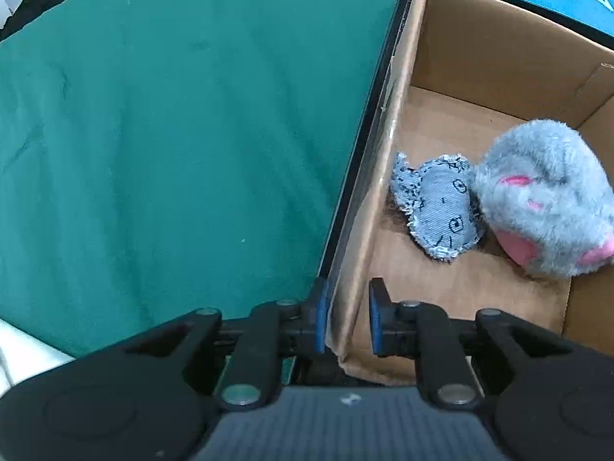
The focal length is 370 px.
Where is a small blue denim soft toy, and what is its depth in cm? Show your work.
Pixel: (435, 206)
Endpoints: (426, 161), (445, 261)
Apparent size = sqrt((445 - 426)**2 + (261 - 161)**2) = 102 px
True size ~ 5.8 cm
Depth = focal length * true size / apparent size = 370 * 5.8 / 102 = 21.0 cm
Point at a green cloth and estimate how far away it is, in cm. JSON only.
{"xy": [155, 116], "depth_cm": 25.4}
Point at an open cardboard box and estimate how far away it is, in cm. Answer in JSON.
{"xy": [521, 38], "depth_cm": 17.7}
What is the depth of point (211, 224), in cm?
22.4
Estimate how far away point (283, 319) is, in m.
0.097
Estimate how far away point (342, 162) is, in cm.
23.9
